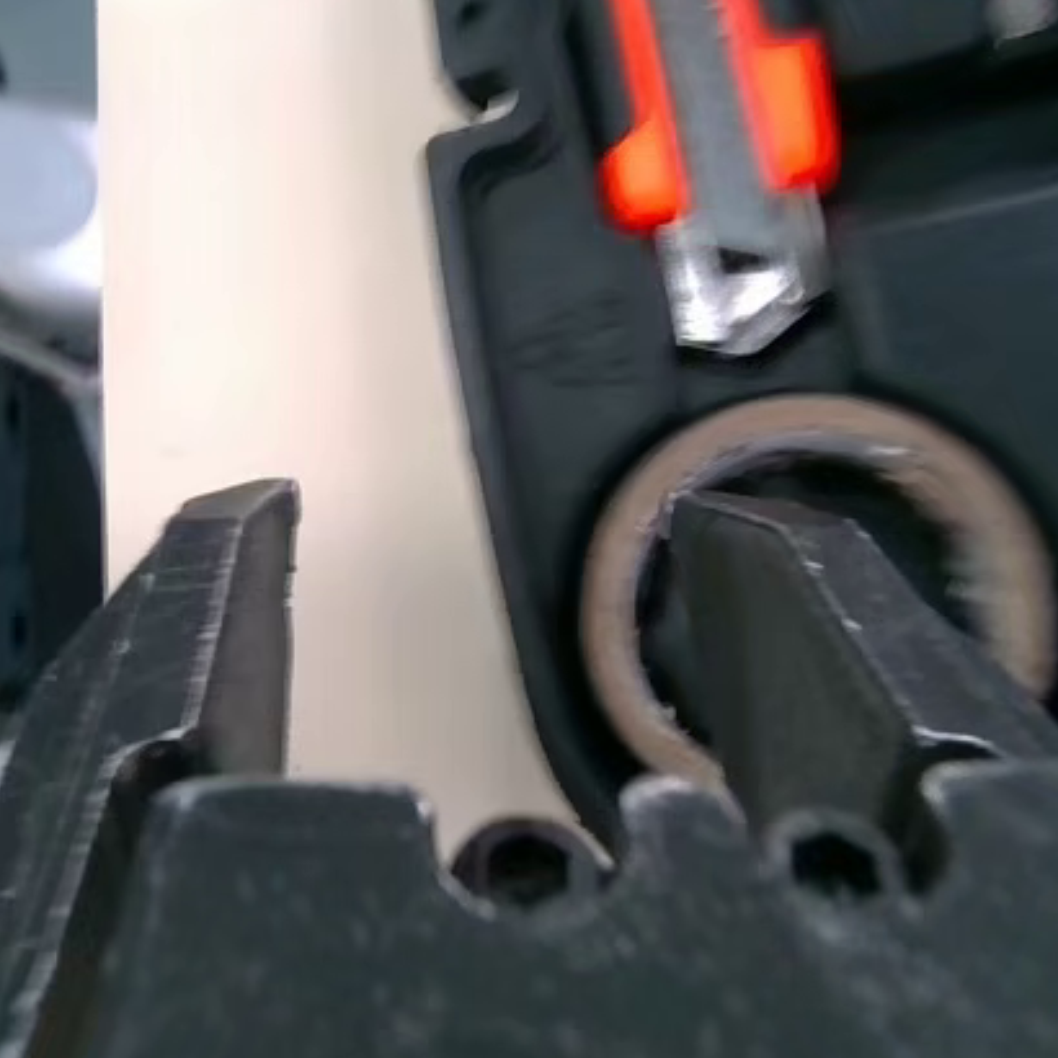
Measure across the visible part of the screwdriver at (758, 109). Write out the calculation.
Actual size ≈ 2.5 cm
Endpoints: (634, 116), (833, 105)
Apparent size = √((833 − 634)² + (116 − 105)²) = 199 px
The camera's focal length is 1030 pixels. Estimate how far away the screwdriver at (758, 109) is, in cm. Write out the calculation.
Distance = focal length × actual size / apparent size = 1030 × 2.5 / 199 = 12.9 cm
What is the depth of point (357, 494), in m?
0.158
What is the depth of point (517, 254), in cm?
13.6
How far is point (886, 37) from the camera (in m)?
0.132
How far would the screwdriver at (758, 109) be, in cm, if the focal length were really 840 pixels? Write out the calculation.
Distance = focal length × actual size / apparent size = 840 × 2.5 / 199 = 10.6 cm
